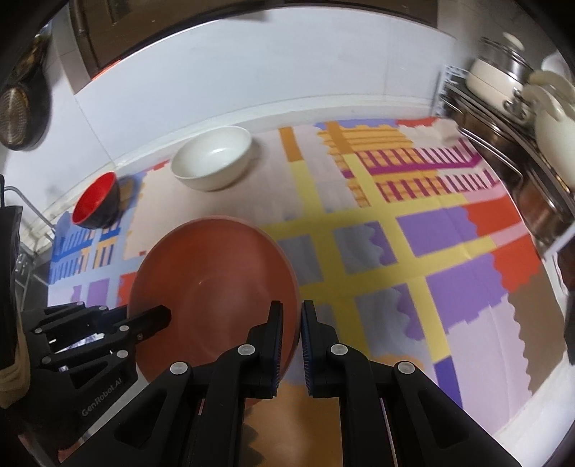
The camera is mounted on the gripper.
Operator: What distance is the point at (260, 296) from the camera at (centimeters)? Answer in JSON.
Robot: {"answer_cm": 14.5}
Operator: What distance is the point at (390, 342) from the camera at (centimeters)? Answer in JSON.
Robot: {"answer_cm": 17.7}
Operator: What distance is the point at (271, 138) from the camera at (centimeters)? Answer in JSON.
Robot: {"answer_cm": 34.1}
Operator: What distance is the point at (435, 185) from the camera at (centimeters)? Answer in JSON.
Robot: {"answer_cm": 27.1}
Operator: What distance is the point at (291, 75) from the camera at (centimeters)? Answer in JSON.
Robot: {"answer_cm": 28.3}
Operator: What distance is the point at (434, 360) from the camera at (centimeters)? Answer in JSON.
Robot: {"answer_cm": 15.9}
